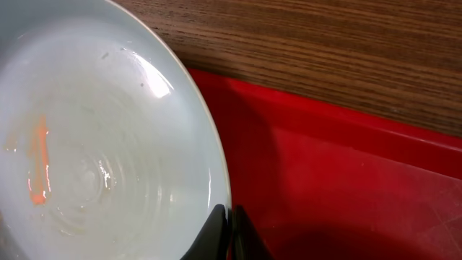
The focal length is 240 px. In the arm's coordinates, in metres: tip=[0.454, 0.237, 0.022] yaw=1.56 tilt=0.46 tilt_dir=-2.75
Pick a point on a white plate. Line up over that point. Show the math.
White plate: at (95, 79)
Where the gripper would land: (238, 195)
Error right in the picture ≈ -0.069 m
Error up in the picture ≈ 0.059 m
Picture right, in the arm's axes = (cos(yaw), sin(yaw)) = (cos(1.56), sin(1.56)) = (0.011, 1.000)
Picture up, in the arm's axes = (-sin(yaw), cos(yaw)) = (-1.000, 0.011)
Move = error right × picture right + error up × picture up = -0.069 × (0.011, 1.000) + 0.059 × (-1.000, 0.011) = (-0.060, -0.068) m
New position = tip + move = (0.454, 0.237) + (-0.060, -0.068) = (0.394, 0.169) m
Length of the move = √((-0.060)² + (-0.068)²) = 0.091 m
Lined up before moving (within 0.02 m)? 0.091 ≥ 0.02, so no
